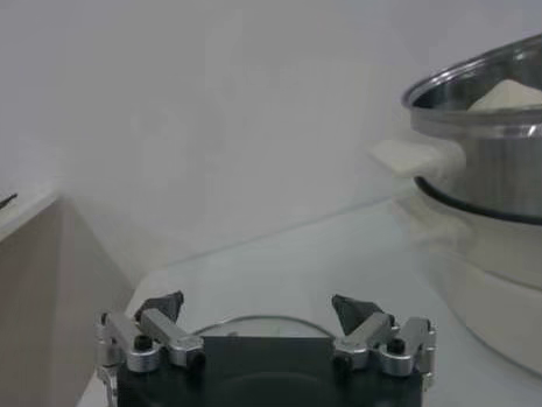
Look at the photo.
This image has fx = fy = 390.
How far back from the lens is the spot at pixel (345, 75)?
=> Around 59.2 centimetres.
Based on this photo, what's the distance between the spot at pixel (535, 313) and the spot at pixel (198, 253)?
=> Looks like 50.9 centimetres.
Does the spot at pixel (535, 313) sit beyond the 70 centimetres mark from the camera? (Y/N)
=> N.
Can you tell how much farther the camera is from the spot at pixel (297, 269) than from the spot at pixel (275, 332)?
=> Just about 10.8 centimetres.
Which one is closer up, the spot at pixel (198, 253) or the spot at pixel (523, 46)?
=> the spot at pixel (523, 46)
